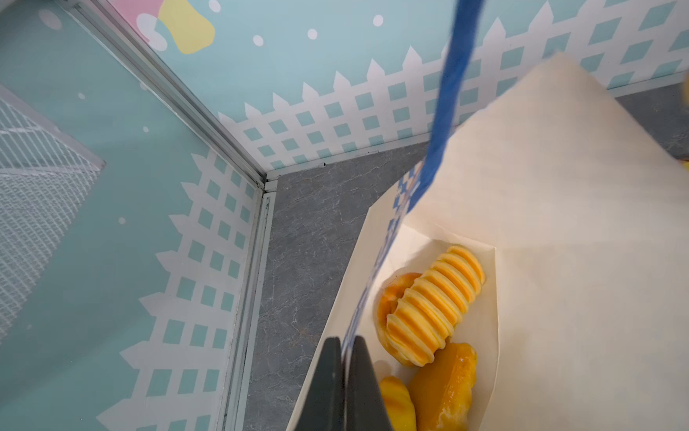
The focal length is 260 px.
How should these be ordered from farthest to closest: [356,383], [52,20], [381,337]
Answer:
[52,20], [381,337], [356,383]

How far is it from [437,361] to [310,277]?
0.247m

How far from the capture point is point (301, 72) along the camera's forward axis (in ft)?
1.387

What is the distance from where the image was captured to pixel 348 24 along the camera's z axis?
1.186ft

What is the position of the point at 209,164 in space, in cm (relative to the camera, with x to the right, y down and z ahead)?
(-26.5, -9.4, 50.9)

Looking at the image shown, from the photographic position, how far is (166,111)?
43.1 cm

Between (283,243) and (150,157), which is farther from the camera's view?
(283,243)

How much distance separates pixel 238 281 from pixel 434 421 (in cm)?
43.4

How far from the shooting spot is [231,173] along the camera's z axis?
0.569 metres

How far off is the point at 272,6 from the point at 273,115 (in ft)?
0.591

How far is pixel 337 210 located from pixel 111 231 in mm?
330

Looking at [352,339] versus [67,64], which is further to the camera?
[67,64]

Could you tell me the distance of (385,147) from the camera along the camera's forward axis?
54.7 centimetres

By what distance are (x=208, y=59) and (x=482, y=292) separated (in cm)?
49.3

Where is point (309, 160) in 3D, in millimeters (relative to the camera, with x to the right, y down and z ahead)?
(-82, -119, 602)

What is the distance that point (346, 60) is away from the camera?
0.405 metres

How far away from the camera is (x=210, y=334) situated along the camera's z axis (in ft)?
1.524

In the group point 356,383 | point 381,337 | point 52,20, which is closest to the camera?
point 356,383

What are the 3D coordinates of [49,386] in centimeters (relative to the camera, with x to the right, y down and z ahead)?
(-29.4, 15.9, 26.8)

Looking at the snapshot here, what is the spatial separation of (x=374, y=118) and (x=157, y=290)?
447 millimetres

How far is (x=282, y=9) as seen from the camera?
346 mm

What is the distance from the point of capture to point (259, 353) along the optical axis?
1.410 feet

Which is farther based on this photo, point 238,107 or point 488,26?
point 238,107
